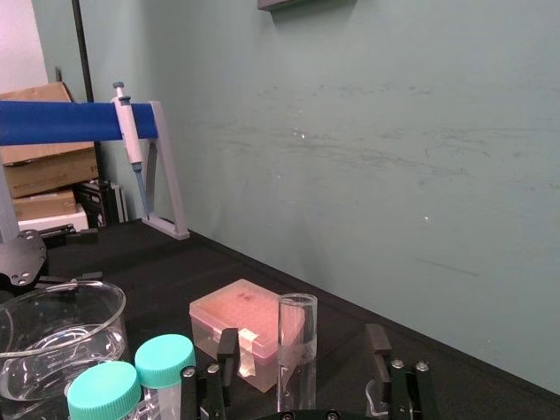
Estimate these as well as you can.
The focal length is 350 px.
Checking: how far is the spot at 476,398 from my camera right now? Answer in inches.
12.9 inches
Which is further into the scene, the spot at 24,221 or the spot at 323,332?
the spot at 24,221
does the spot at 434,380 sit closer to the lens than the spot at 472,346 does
yes
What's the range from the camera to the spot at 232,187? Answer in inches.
43.6 inches
